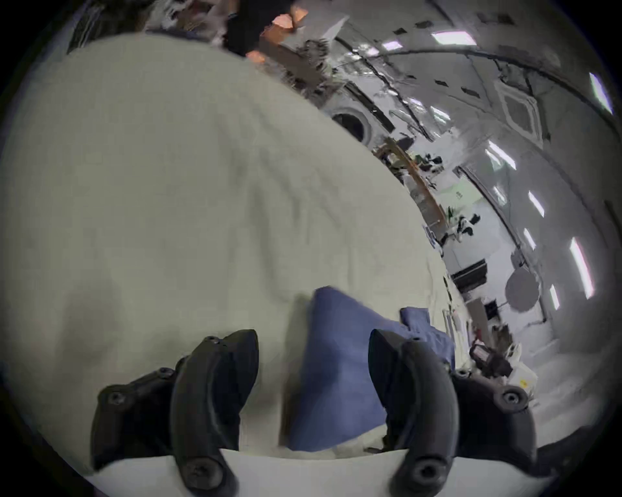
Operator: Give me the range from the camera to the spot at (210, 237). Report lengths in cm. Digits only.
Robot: 13
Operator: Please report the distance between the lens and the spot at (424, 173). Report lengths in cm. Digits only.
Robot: 374
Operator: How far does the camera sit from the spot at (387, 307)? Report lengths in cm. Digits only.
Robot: 26
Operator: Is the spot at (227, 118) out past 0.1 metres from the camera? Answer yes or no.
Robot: yes
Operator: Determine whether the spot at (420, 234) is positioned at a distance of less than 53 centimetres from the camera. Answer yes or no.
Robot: no
